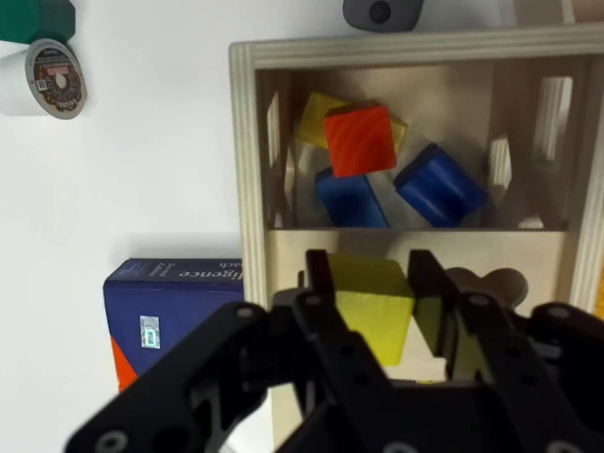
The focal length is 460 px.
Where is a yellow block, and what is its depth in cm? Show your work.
Location: (372, 314)
Opposite edges: (367, 256), (386, 367)
Apparent size = sqrt((386 - 367)**2 + (367 - 256)**2) = 113 px
Physical size ~ 4.0 cm
Depth = focal length * physical size / apparent size = 460 * 4.0 / 113 = 16.3 cm
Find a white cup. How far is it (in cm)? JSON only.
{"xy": [12, 82], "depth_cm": 28.3}
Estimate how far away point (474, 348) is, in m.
0.10
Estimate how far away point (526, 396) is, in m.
0.08
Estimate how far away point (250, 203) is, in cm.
19.3
